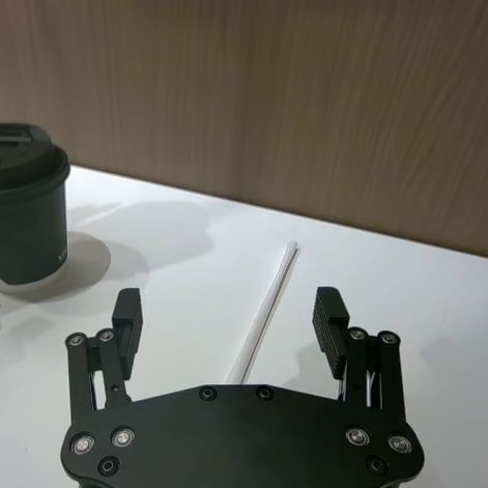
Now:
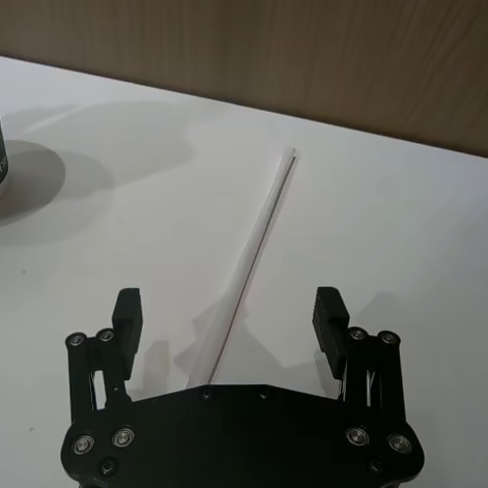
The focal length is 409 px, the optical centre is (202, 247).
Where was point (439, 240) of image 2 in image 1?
[418, 321]
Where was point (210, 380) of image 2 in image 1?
hidden
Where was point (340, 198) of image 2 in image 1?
[334, 283]
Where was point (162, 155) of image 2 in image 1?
[187, 246]
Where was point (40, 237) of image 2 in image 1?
[90, 310]
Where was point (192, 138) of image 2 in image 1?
[212, 232]
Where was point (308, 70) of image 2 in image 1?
[307, 180]
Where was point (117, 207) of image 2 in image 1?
[151, 287]
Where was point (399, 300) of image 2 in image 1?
hidden
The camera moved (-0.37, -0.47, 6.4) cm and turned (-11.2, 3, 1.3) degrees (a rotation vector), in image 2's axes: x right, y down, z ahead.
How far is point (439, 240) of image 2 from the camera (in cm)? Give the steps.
In image 1: (418, 321)
Lens distortion: small
Corrected for the turn = (418, 321) rotated by (11.2, -3, -1.3) degrees = (389, 235)
Shift in x = 389 - 439 = -50 px
Pixels from centre = 389 - 202 = 187 px
Depth = (focal length * move right - pixels from centre * move ahead) / shift = (409 * (-0.37) - 187 * 6.4) / (-50) = (-151.33 - 1196.8) / (-50) = -1348.13 / (-50) = 27.0 cm
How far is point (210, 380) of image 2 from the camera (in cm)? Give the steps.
In image 1: hidden, so can't triangulate
Estimated depth ~ 19.4 cm
